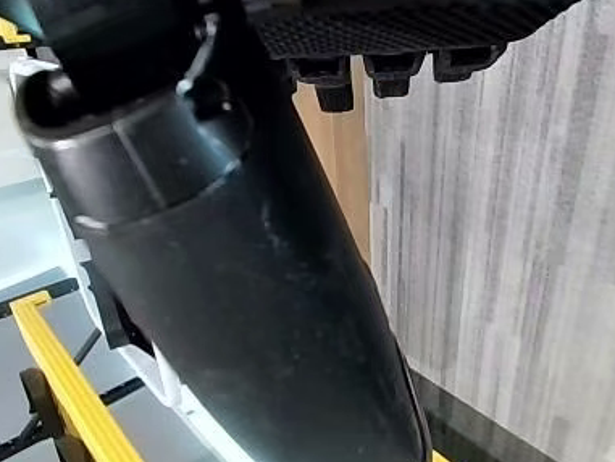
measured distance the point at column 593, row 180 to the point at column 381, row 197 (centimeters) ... 43.6
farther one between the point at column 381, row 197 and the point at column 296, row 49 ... point at column 381, row 197
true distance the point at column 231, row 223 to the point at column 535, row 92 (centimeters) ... 73.9
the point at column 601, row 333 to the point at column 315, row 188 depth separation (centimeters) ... 64.6
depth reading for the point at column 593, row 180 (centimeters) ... 65.8
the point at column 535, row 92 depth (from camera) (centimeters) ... 68.7
